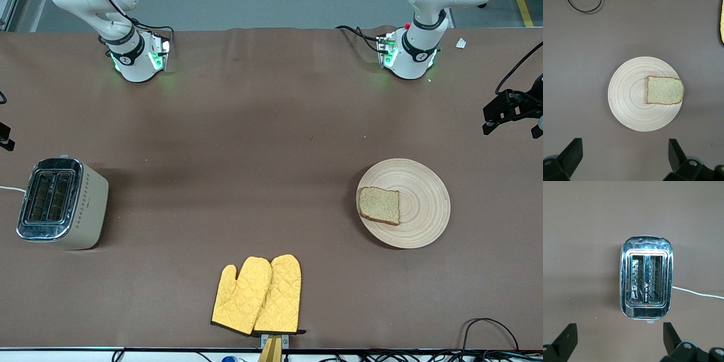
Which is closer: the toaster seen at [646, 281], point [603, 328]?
toaster seen at [646, 281]

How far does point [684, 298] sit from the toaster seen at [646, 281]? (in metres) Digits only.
0.277

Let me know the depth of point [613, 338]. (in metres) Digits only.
0.623

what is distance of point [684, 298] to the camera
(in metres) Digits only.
0.621

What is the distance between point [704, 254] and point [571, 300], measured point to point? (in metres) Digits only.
0.587

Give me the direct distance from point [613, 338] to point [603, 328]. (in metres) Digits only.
0.064

